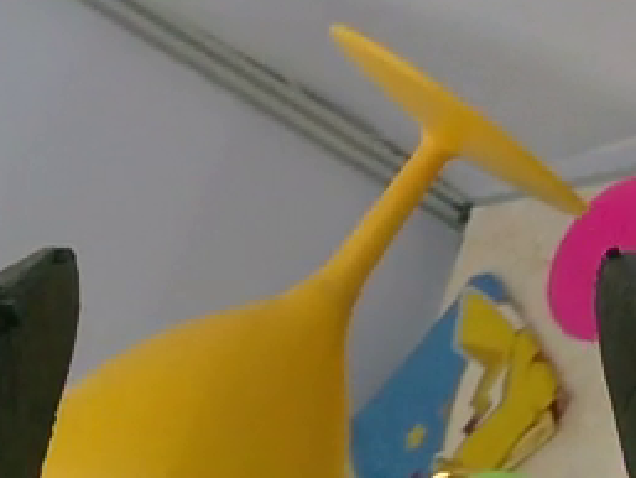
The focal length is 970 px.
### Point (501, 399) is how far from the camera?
0.849 m

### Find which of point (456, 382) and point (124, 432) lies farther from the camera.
point (456, 382)

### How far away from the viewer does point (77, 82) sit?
0.928 m

